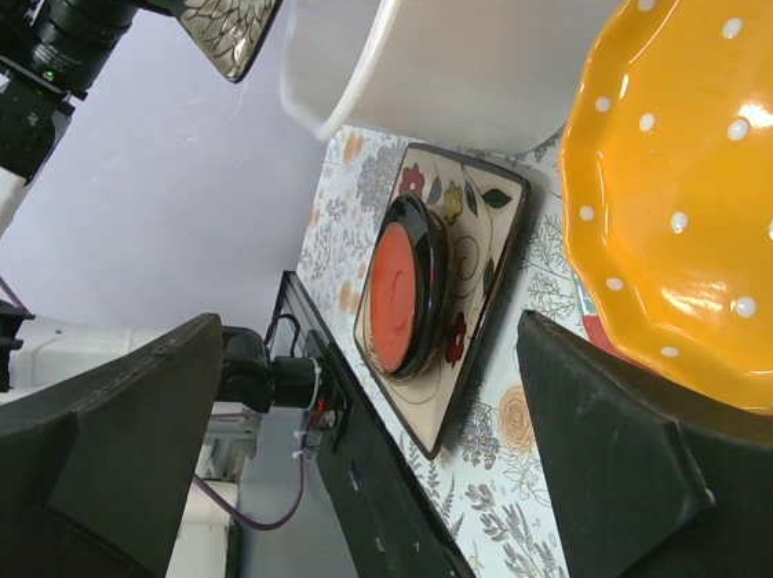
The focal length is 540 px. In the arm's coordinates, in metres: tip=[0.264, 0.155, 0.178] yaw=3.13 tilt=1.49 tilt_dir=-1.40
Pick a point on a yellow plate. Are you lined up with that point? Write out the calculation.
Yellow plate: at (688, 147)
Going straight down, the gripper lands at: (700, 378)
Offset right in the picture: about 0.023 m (measured in the arm's xy plane; from this camera angle, the point appears left of the landing spot)
Offset up in the picture: about 0.091 m
Picture right, in the arm's axes = (cos(yaw), sin(yaw)) = (cos(3.13), sin(3.13)) = (-1.000, 0.012)
Picture up, in the arm's axes = (-sin(yaw), cos(yaw)) = (-0.012, -1.000)
Move = offset right * picture right + offset up * picture up = 0.023 * (-1.000, 0.012) + 0.091 * (-0.012, -1.000) = (-0.024, -0.091) m
Goal = tip + move = (0.264, 0.155) + (-0.024, -0.091) = (0.240, 0.064) m
Distance to move = sqrt((-0.024)^2 + (-0.091)^2) = 0.094 m
Lined up (within 0.02 m)? 0.094 >= 0.02, so no
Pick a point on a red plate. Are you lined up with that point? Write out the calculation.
Red plate: at (394, 281)
Going straight down, the gripper lands at: (700, 378)
Offset right in the picture: about -0.232 m
Offset up in the picture: about 0.138 m
Picture right, in the arm's axes = (cos(yaw), sin(yaw)) = (cos(3.13), sin(3.13)) = (-1.000, 0.012)
Picture up, in the arm's axes = (-sin(yaw), cos(yaw)) = (-0.012, -1.000)
Move = offset right * picture right + offset up * picture up = -0.232 * (-1.000, 0.012) + 0.138 * (-0.012, -1.000) = (0.230, -0.141) m
Goal = tip + move = (0.264, 0.155) + (0.230, -0.141) = (0.494, 0.014) m
Distance to move = sqrt(0.230^2 + (-0.141)^2) = 0.270 m
Lined up (within 0.02 m)? 0.270 >= 0.02, so no
